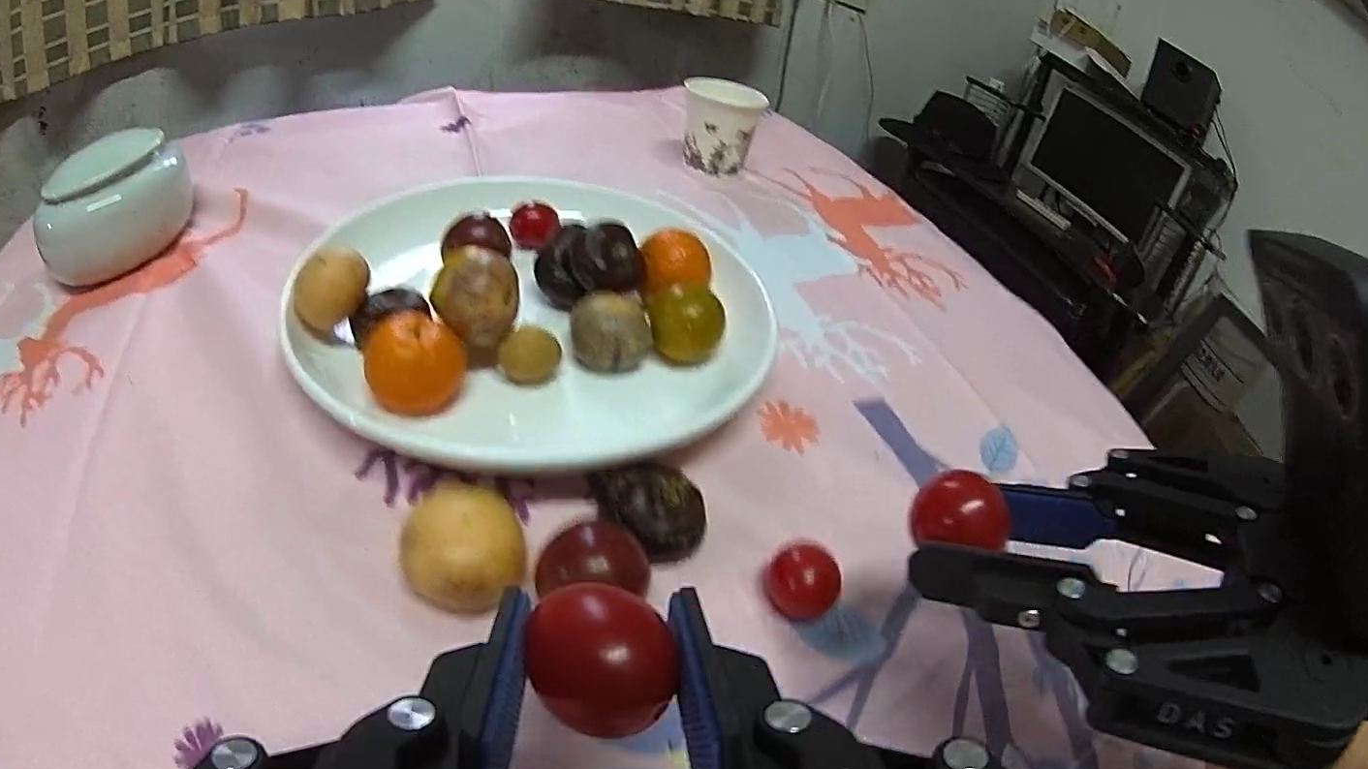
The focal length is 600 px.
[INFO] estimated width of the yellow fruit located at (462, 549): 4 centimeters
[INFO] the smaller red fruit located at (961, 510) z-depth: 14 centimeters
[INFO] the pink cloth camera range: 21 centimeters
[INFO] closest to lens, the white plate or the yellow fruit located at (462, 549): the yellow fruit
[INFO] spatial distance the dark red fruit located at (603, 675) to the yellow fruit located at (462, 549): 10 centimeters
